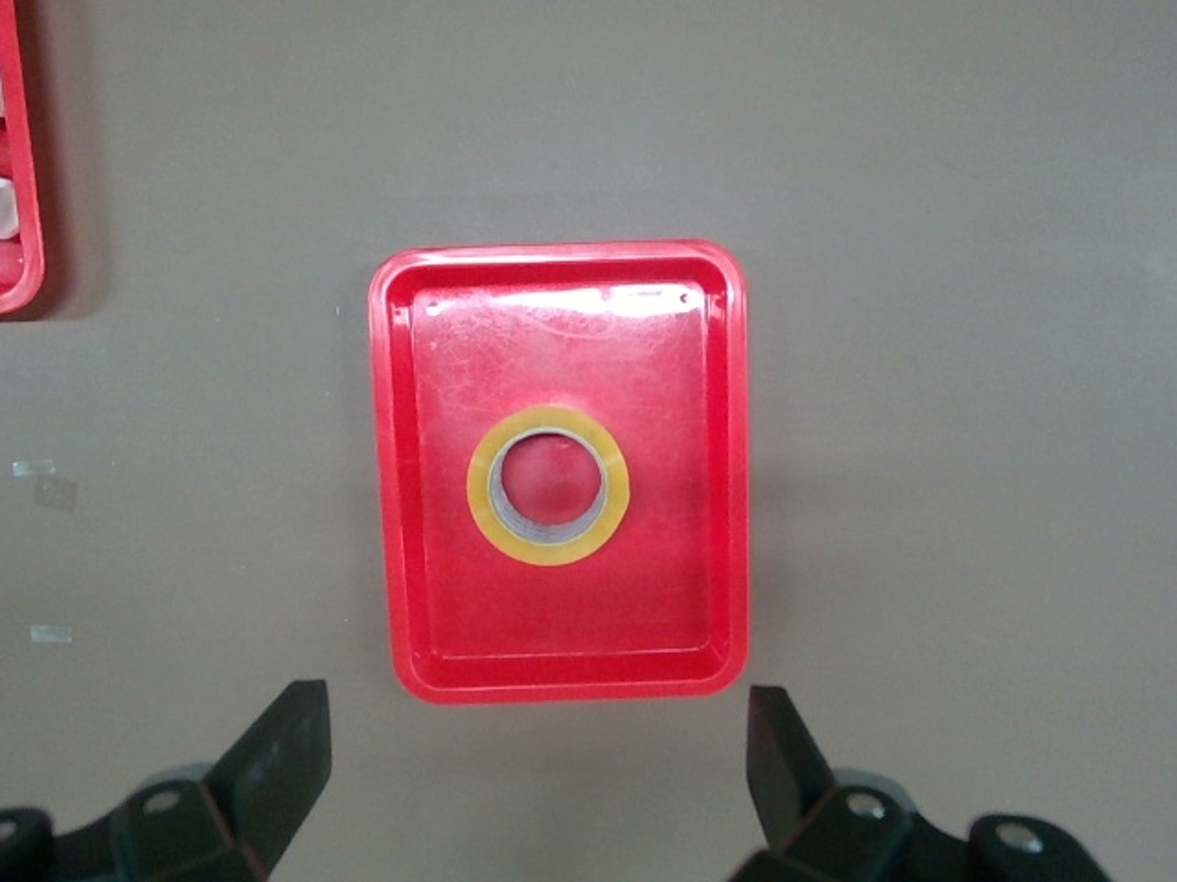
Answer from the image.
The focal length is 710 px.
From a fixed spot the same distance from both, which of the tape or the plain red tray at (615, 331) would need more zoom to fill the frame?
Answer: the tape
Would a computed width ratio of the tape over the plain red tray at (615, 331) above one be a mistake?
Answer: yes
